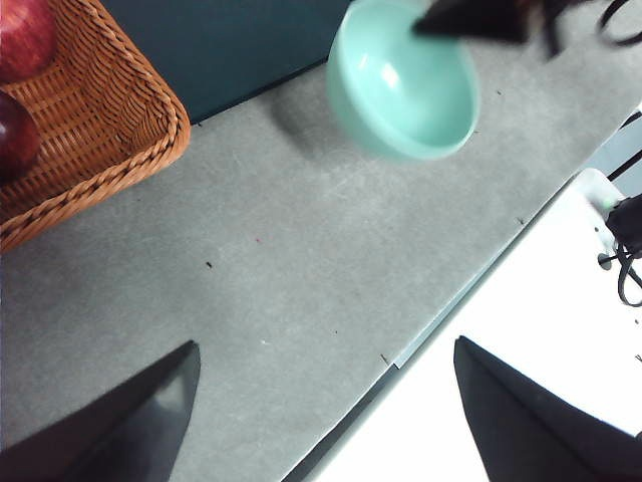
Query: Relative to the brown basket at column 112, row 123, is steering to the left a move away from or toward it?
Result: Toward.
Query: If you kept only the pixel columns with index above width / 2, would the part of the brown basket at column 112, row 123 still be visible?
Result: No.
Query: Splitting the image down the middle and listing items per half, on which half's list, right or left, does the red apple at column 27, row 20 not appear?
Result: Right.
